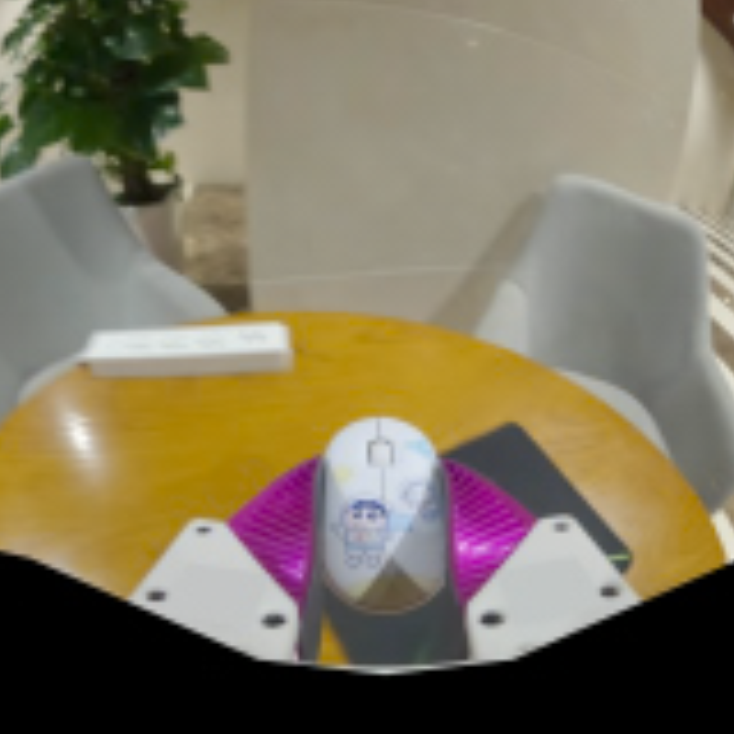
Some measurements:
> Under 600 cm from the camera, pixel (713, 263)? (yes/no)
yes
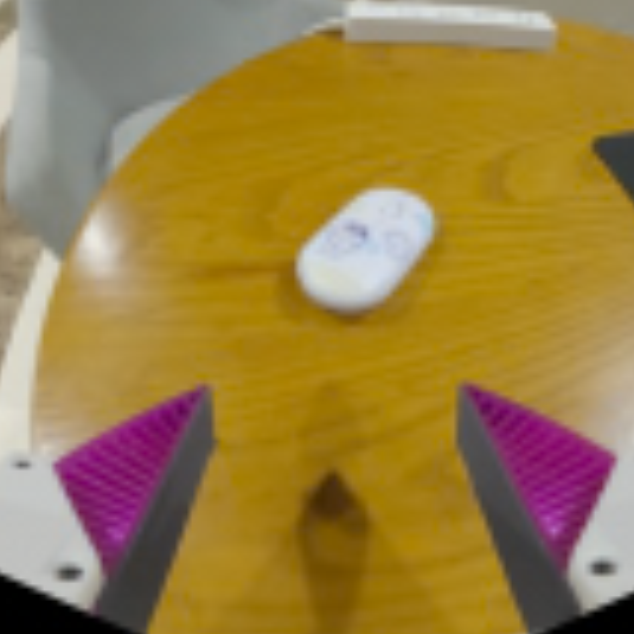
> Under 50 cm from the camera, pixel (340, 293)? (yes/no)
yes
